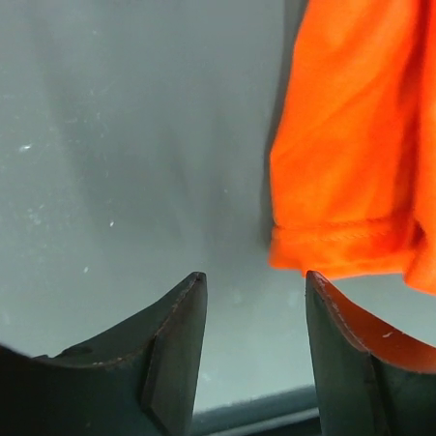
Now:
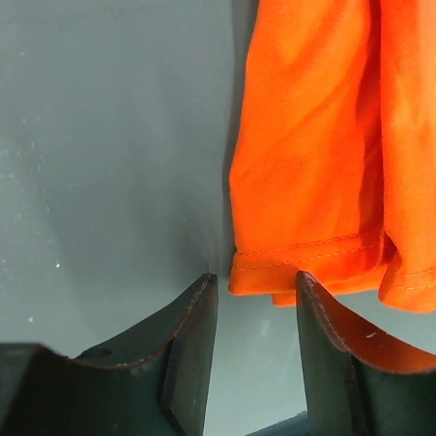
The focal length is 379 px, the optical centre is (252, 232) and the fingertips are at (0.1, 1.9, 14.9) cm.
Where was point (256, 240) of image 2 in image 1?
[292, 215]
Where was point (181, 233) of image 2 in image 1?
[222, 203]
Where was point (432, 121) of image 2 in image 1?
out of view
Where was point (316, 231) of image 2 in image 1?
[349, 211]
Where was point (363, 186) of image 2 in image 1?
[399, 170]
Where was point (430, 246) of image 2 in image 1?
out of view
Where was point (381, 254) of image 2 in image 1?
[409, 238]
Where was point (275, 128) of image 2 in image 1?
[316, 111]
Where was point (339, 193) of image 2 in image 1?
[374, 177]
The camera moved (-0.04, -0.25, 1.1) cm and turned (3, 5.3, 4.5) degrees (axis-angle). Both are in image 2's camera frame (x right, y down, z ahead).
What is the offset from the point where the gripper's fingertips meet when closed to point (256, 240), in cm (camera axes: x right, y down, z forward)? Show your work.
Same point in image 1: (292, 215)
Lens distortion: small
Without the rotation = (292, 215) rotated by (-3, -5.3, -4.5) degrees = (256, 233)
Disparity in y = 233 - 240 = -7 px, too small to triangulate
Estimated depth ~ 14.2 cm
Right of the camera = (x - centre x) * depth / focal length = (256 - 252) * 14.2 / 379 = 0.1 cm
Down from the camera = (y - centre y) * depth / focal length = (240 - 232) * 14.2 / 379 = 0.3 cm
From the fingertips = (right, down, depth) - fingertips = (0.1, 0.3, 14.2) - (0.1, 1.9, 14.9) = (0.0, -1.6, -0.7) cm
If I closed now, would that point be between the fingertips? maybe
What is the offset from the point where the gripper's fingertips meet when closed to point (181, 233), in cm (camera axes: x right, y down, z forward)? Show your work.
Same point in image 1: (222, 203)
Lens distortion: small
Without the rotation = (222, 203) rotated by (-3, -5.3, -4.5) degrees = (185, 227)
Disparity in y = 227 - 233 = -6 px, too small to triangulate
Estimated depth ~ 14.1 cm
Right of the camera = (x - centre x) * depth / focal length = (181 - 252) * 14.1 / 379 = -2.6 cm
Down from the camera = (y - centre y) * depth / focal length = (233 - 232) * 14.1 / 379 = 0.0 cm
From the fingertips = (right, down, depth) - fingertips = (-2.6, 0.0, 14.1) - (0.1, 1.9, 14.9) = (-2.7, -1.9, -0.8) cm
If I closed now, would that point be between the fingertips? no
